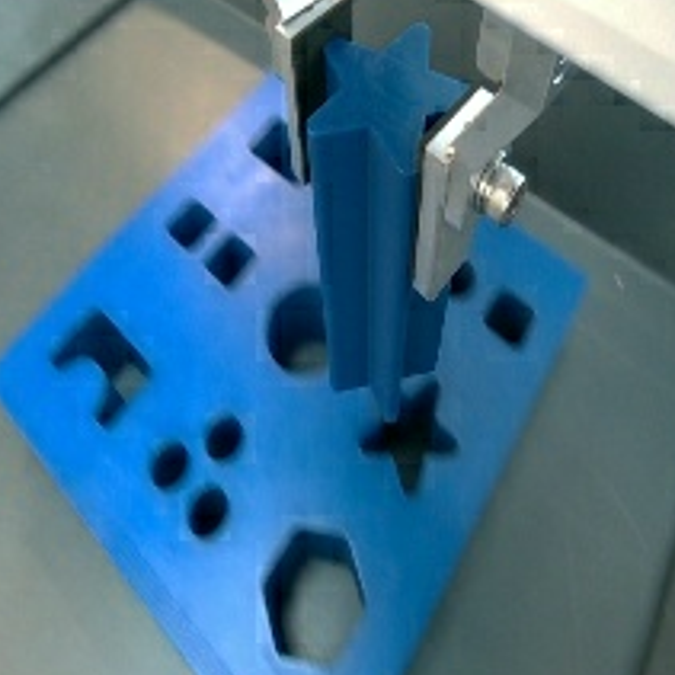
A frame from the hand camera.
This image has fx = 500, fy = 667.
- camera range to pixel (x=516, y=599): 25.5 cm.
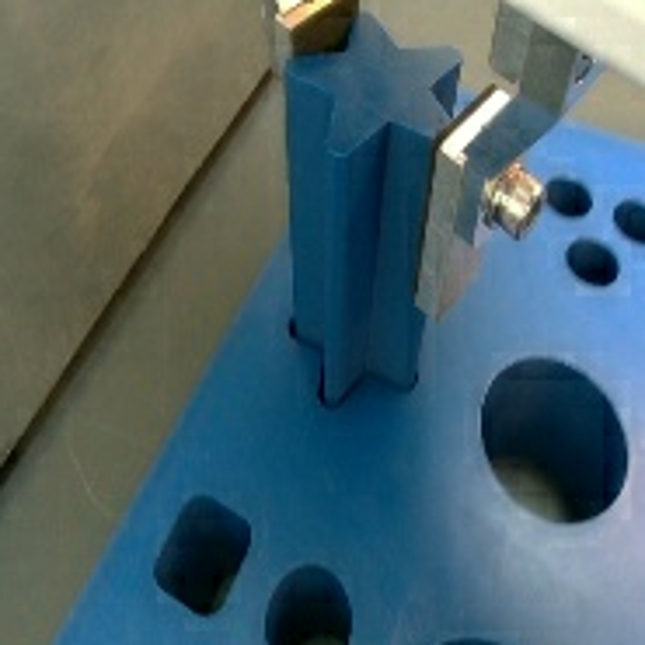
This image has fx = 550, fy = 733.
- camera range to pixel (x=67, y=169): 26.1 cm.
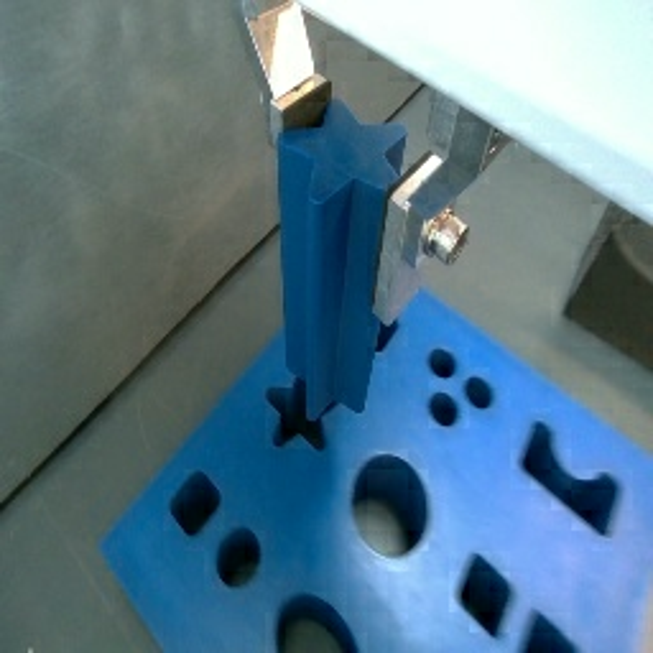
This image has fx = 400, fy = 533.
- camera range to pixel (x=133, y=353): 30.8 cm.
